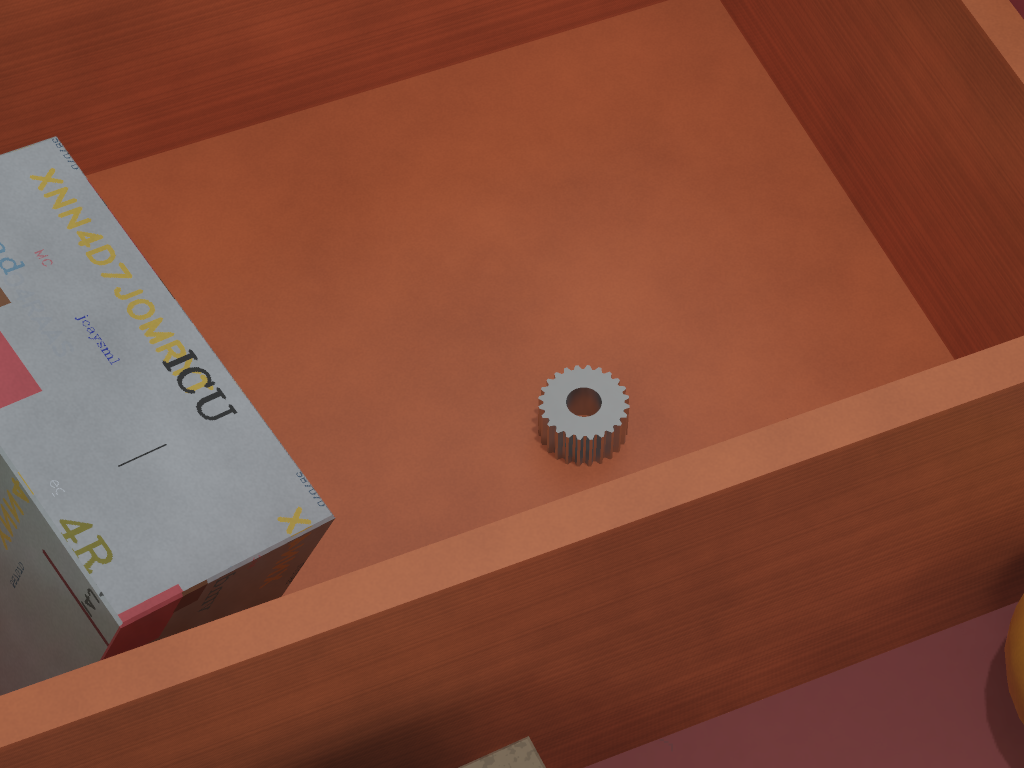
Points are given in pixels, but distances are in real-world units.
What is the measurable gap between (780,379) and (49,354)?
0.23 meters

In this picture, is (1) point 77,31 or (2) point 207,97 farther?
(2) point 207,97

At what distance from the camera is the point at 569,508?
48.4 cm

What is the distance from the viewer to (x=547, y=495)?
2.049ft

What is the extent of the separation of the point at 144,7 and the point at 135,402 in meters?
0.18

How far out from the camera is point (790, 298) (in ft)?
2.18

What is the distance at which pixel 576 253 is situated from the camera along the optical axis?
67.6 cm

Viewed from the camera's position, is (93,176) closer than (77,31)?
No

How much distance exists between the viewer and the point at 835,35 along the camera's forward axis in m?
0.66

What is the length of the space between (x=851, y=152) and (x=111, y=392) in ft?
0.89

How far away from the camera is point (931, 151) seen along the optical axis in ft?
2.04

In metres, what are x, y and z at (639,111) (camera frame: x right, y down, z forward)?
(0.042, -0.089, 0.710)

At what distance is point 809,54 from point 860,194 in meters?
0.05

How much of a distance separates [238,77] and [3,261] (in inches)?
7.29

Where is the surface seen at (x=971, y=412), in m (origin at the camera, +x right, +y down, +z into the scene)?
(0.107, 0.007, 0.506)

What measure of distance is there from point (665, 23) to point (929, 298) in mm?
144

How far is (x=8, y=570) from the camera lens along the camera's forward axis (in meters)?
0.51

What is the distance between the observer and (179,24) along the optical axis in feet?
2.16

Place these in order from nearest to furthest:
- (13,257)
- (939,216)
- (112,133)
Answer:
1. (13,257)
2. (939,216)
3. (112,133)

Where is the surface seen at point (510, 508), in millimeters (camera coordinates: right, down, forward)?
(0, 36, 622)

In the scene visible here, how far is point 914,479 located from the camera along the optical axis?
1.711 feet

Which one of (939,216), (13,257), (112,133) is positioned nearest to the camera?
(13,257)

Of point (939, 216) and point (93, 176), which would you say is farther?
point (93, 176)
